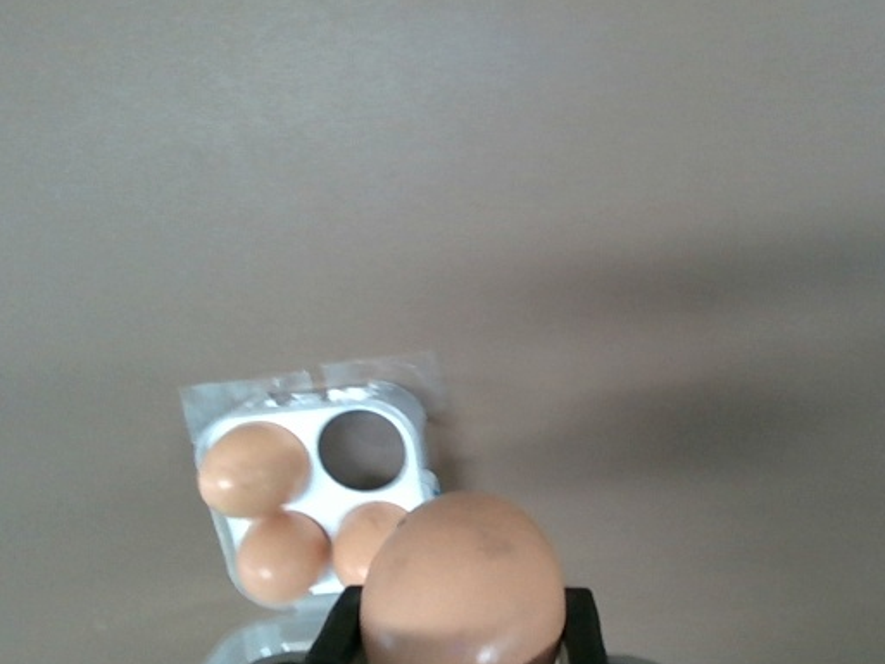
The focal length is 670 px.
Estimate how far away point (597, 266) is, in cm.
30.6
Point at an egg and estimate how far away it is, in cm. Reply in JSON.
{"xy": [463, 595], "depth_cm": 13.5}
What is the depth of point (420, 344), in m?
0.320
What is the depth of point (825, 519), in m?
0.342
